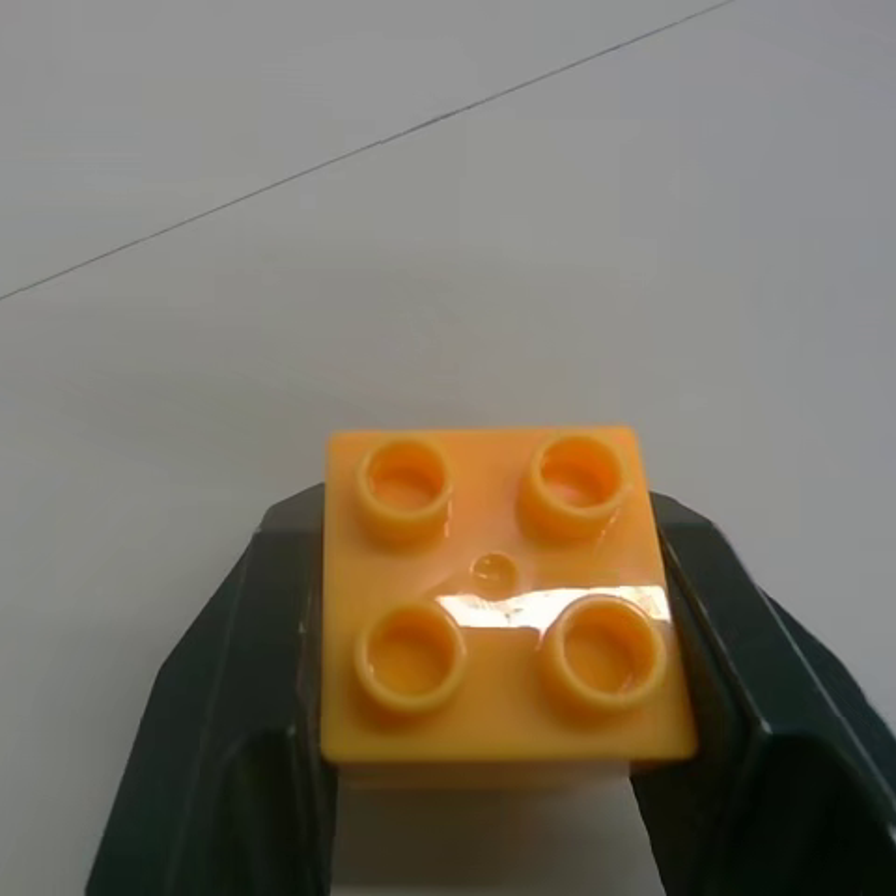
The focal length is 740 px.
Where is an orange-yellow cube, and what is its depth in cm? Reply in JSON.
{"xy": [499, 635], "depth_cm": 6.8}
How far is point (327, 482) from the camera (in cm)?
7.8
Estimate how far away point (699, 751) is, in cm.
6.3
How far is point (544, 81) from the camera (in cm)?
18.2
